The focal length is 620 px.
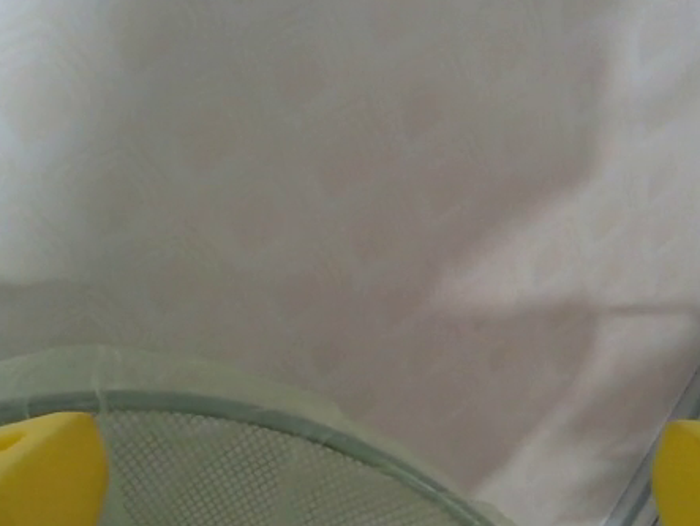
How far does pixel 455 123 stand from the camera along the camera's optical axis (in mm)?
302

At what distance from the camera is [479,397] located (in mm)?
418

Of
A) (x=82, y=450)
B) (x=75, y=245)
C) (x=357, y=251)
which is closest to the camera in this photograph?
(x=82, y=450)

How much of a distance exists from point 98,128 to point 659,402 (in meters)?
0.495

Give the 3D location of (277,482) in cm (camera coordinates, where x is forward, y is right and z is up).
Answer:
(24.9, -2.9, -8.8)

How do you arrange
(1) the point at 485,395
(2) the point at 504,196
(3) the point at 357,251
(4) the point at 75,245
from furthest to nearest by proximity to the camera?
(1) the point at 485,395 → (2) the point at 504,196 → (3) the point at 357,251 → (4) the point at 75,245

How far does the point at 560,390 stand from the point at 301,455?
272mm

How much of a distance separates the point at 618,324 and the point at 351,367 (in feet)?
0.704

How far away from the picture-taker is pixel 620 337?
45.3 centimetres

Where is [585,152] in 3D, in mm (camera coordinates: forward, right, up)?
(347, 135, 63)

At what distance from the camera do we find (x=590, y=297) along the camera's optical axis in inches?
16.34

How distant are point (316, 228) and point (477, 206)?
0.306 ft

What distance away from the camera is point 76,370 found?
0.224 metres

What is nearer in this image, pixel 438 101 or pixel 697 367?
pixel 438 101

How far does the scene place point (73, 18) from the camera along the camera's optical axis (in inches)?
8.59

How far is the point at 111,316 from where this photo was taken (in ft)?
0.920

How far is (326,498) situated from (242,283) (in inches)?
4.22

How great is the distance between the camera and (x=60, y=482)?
86 mm

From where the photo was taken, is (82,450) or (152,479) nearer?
(82,450)

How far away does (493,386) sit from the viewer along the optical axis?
16.51 inches

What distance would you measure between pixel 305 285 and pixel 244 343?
0.043 metres

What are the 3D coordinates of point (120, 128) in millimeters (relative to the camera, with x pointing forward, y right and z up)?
(243, -89, 52)

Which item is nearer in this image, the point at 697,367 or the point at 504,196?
the point at 504,196
